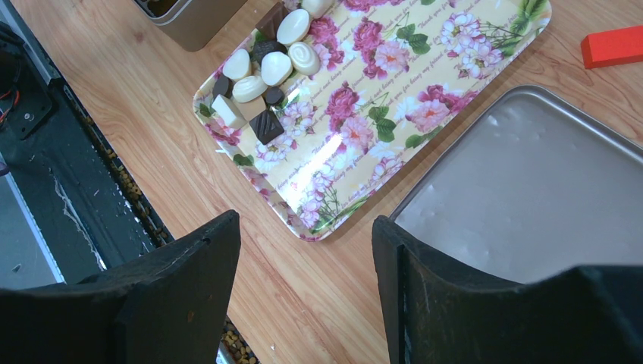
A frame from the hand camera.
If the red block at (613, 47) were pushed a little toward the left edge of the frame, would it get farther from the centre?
no
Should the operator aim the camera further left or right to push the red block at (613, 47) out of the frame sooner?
left
